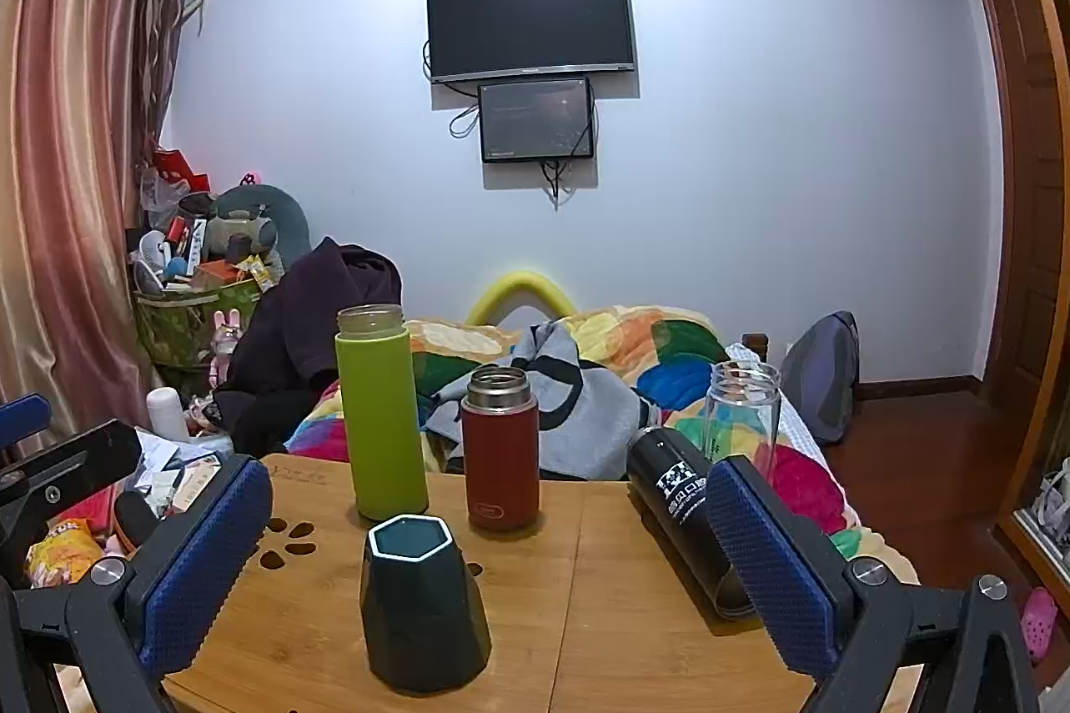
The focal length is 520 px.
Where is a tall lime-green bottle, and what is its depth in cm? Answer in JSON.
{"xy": [380, 414], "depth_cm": 40.1}
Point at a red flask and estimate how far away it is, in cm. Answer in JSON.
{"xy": [499, 449], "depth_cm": 38.2}
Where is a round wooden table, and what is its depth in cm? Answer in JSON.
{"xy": [630, 665], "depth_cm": 24.2}
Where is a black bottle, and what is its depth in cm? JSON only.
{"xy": [689, 514], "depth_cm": 31.4}
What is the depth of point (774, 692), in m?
0.197
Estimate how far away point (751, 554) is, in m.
0.085
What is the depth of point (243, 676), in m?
0.229
